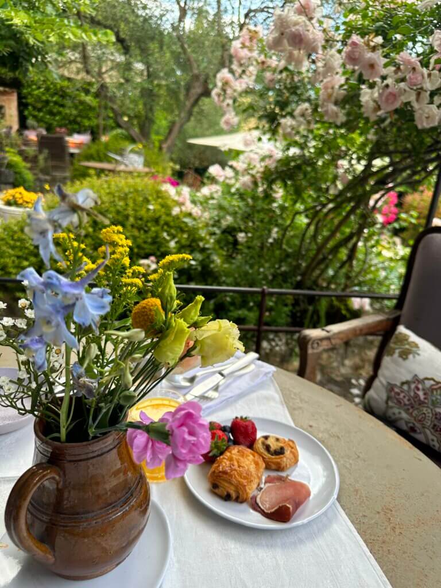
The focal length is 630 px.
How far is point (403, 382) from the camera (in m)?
1.224
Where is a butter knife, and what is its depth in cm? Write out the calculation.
Position in the image: (220, 376)
Edges: (184, 399), (258, 353)
Apparent size = √((258 - 184)² + (399 - 353)²) = 87 px
Real size ≈ 14.2 cm
Distance = focal length × real size / apparent size = 630 × 14.2 / 87 = 102.8 cm
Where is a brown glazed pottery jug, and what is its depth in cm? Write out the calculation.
Position in the image: (78, 505)
Edges: (40, 561), (124, 433)
Apparent size = √((124 - 40)² + (561 - 433)²) = 153 px
Real size ≈ 15.7 cm
Distance = focal length × real size / apparent size = 630 × 15.7 / 153 = 64.6 cm
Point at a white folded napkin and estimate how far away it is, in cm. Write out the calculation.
Position in the image: (227, 387)
Edges: (158, 392), (274, 371)
Apparent size = √((274 - 158)² + (392 - 371)²) = 118 px
Real size ≈ 19.5 cm
Distance = focal length × real size / apparent size = 630 × 19.5 / 118 = 104.1 cm
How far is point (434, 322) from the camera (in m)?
1.334
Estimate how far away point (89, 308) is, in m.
0.539
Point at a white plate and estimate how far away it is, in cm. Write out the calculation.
Position in the image: (303, 471)
Edges: (197, 498), (336, 467)
Apparent size = √((336 - 197)² + (498 - 467)²) = 142 px
Real size ≈ 18.9 cm
Distance = focal length × real size / apparent size = 630 × 18.9 / 142 = 83.9 cm
